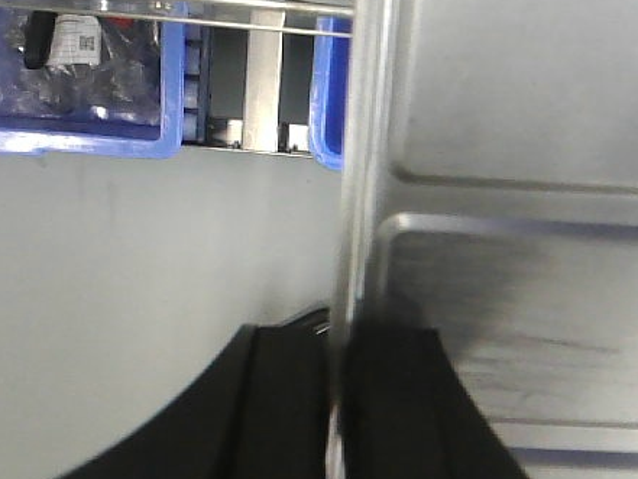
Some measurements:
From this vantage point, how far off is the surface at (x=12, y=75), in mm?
794
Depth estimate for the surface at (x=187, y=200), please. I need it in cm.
93.5
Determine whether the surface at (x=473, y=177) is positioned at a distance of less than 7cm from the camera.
nope
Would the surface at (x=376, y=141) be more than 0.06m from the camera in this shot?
yep
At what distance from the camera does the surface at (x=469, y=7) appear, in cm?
11.4
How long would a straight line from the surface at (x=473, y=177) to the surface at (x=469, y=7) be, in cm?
2.7
